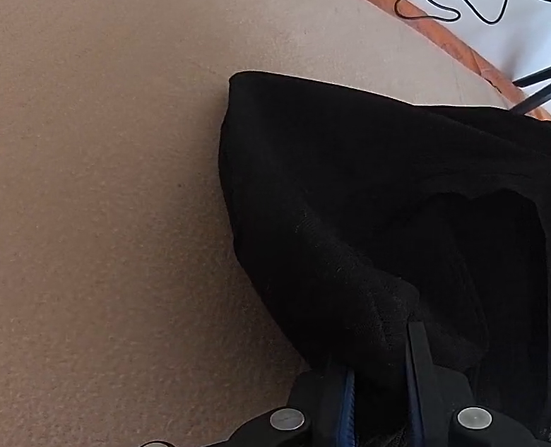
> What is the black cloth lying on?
The black cloth is lying on a beige surface.
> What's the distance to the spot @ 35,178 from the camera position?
about 16 centimetres
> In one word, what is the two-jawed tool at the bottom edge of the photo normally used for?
Gripping
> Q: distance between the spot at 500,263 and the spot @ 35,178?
about 19 centimetres
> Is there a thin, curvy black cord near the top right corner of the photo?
Yes, a thin black cord curves near the top right corner.
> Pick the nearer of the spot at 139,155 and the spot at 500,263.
the spot at 500,263
